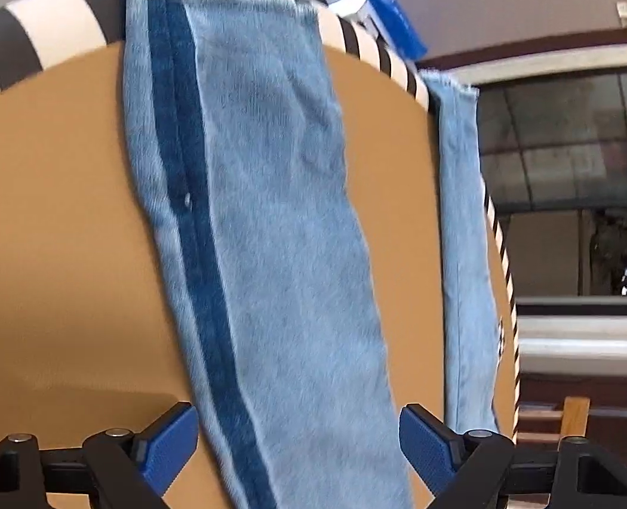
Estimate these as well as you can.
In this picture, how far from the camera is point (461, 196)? The z-distance from the camera to point (461, 196) is 36.7 cm.
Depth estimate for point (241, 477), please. In camera coordinates, point (241, 477) has a depth of 16.3 cm.
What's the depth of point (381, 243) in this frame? Looking through the camera, point (381, 243) is about 26.4 cm away.
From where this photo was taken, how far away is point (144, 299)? Measured from the camera, point (144, 299) is 14.0 cm away.
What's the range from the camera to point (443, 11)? Point (443, 11) has a depth from the camera of 140.7 cm.
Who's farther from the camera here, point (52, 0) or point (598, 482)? Between point (598, 482) and point (52, 0), the one that lies farther from the camera is point (52, 0).
